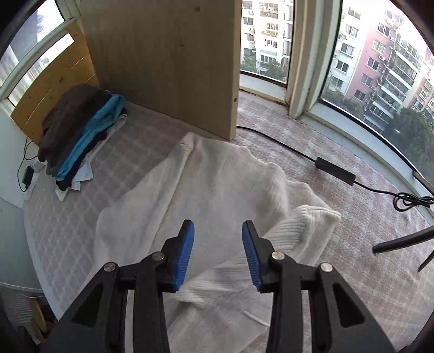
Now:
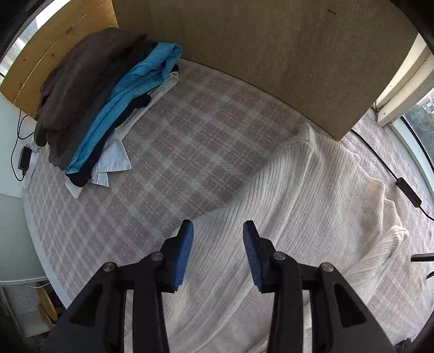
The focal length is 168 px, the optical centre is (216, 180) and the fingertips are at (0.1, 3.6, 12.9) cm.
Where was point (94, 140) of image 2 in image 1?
[73, 159]
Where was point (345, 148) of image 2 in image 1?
[229, 143]
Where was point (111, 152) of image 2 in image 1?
[83, 168]
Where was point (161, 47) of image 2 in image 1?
[112, 98]
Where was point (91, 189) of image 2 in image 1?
[70, 194]
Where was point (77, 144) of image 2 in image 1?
[63, 161]
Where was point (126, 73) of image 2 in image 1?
[92, 117]
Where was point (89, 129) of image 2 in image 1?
[70, 152]
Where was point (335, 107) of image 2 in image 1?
[214, 115]
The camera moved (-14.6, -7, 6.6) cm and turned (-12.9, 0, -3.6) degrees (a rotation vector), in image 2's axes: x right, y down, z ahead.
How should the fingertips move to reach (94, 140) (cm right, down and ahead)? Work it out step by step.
In image 1: (73, 159)
Lens distortion: too large to triangulate
Depth ≈ 18.9 cm
Right of the camera ≈ -17.7 cm
Down from the camera ≈ -5.8 cm
Offset = (right, down, depth) - fingertips = (-17.7, -5.8, 18.9) - (0.1, 3.6, 12.9) = (-17.8, -9.4, 6.0) cm
Would closing now pinch that exact spot? no
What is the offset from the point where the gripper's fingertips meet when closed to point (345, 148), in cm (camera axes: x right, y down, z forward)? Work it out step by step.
In image 1: (229, 143)
Lens distortion: too large to triangulate
Depth ≈ 17.0 cm
Right of the camera ≈ 17.0 cm
Down from the camera ≈ -4.3 cm
Offset = (right, down, depth) - fingertips = (17.0, -4.3, 17.0) - (0.1, 3.6, 12.9) = (16.9, -7.9, 4.1) cm
Would closing now pinch that exact spot? no
